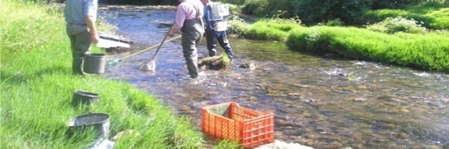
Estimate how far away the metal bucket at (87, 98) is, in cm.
561.3
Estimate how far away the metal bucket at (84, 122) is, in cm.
478.5
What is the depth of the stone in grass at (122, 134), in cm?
497.7
